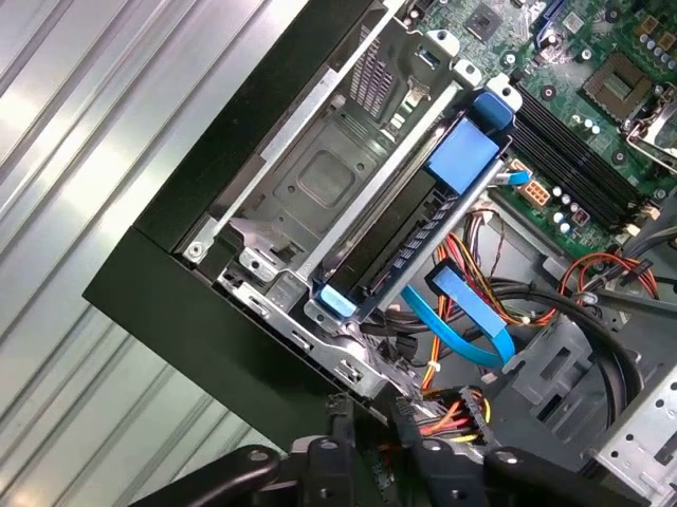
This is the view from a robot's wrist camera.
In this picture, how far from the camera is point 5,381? 34.9 centimetres
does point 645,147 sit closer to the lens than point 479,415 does No
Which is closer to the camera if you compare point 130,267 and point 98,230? Point 130,267
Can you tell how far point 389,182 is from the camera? 19.2 centimetres
